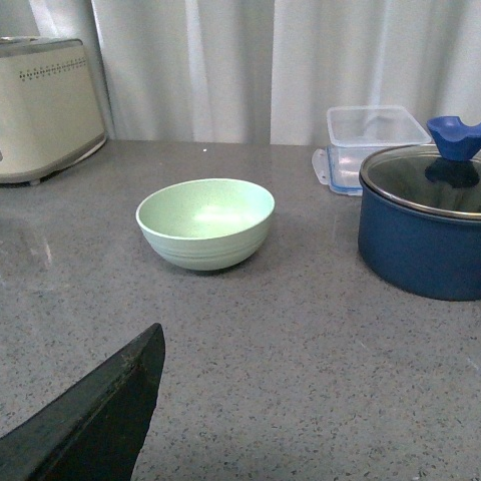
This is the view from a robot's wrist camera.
What's the horizontal offset of the green bowl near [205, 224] from the tool tip in this view?
a: 4.0 inches right
b: 4.0 inches left
Answer: b
Compute the depth of the green bowl in camera coordinates.
a: 8.8 inches
b: 17.5 inches
Answer: b
